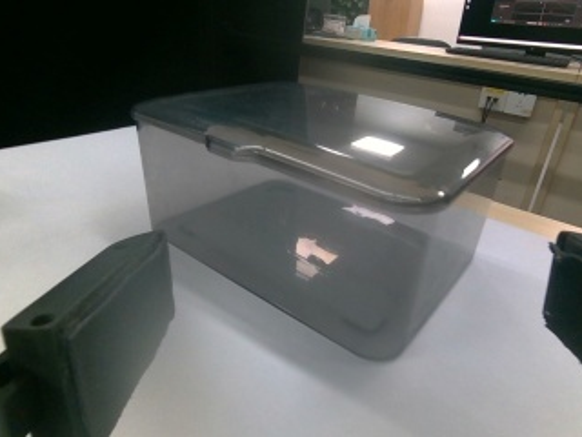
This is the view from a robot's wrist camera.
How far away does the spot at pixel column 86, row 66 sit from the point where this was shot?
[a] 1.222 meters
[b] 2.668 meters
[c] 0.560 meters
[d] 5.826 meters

a

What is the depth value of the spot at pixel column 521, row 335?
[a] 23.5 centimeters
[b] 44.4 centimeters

a

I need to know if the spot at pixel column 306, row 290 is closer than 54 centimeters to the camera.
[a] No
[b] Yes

b

